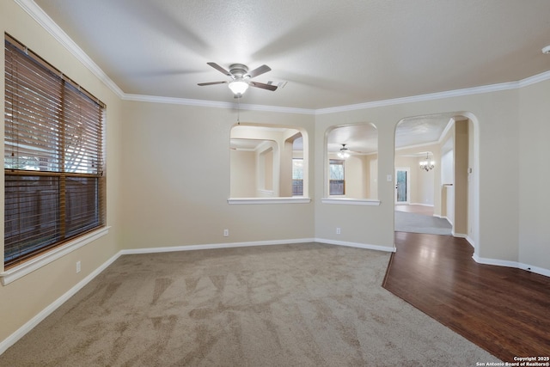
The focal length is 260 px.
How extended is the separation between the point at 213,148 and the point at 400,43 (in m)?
3.04

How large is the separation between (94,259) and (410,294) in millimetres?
3622

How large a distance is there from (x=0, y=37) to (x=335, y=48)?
2664mm

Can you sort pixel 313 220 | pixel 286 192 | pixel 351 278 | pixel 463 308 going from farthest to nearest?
pixel 286 192 > pixel 313 220 > pixel 351 278 > pixel 463 308

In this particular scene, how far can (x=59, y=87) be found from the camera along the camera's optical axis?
242cm

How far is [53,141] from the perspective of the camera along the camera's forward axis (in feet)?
7.68

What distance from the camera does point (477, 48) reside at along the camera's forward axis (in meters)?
2.60

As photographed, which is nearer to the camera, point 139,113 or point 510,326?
point 510,326

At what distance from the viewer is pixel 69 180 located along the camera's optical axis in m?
2.65

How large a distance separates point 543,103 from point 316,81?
287cm

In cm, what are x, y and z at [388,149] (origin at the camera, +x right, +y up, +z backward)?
(189, 56, -427)

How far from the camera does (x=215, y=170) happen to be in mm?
4387

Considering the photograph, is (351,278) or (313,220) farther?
(313,220)

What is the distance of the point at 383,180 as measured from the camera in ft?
14.2

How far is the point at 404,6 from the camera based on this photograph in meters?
2.01

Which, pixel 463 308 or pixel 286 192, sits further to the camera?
pixel 286 192

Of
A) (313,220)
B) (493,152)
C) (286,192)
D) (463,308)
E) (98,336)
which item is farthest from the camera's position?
(286,192)

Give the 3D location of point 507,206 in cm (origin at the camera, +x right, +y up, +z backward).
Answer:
(322, -32, -356)

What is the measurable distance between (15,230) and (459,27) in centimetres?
397

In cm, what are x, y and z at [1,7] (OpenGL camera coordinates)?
(-185, 119, -174)

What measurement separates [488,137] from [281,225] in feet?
11.2

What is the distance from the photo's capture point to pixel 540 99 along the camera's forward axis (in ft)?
10.7

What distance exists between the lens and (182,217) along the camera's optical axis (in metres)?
4.25
